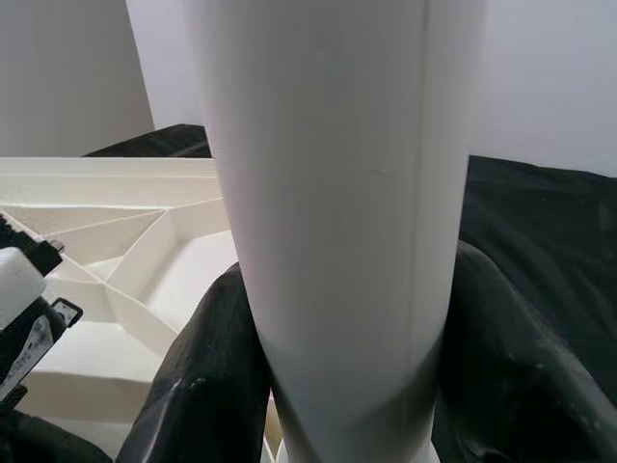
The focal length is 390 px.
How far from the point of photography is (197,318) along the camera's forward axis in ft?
0.208

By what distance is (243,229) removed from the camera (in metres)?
0.058

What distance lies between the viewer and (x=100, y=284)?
0.271 meters

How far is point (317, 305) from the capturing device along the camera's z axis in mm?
57

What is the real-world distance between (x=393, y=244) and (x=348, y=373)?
22 millimetres

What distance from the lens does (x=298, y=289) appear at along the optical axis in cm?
5.7

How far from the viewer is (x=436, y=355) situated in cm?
6.6

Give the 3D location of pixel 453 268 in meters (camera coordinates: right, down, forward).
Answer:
(0.023, 0.007, 0.064)

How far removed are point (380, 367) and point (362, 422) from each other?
1.2 cm

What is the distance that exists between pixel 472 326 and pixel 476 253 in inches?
0.60

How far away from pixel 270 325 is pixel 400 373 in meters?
0.022

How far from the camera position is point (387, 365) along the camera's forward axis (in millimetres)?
60

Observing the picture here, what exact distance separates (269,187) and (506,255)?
0.369 metres

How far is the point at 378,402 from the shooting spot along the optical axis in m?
0.063

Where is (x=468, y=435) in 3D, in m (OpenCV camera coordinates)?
(0.025, 0.032, 0.061)

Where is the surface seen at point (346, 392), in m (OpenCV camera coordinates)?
(0.006, 0.026, 0.062)

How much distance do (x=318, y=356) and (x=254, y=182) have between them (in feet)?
0.093

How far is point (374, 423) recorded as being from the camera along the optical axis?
0.065m
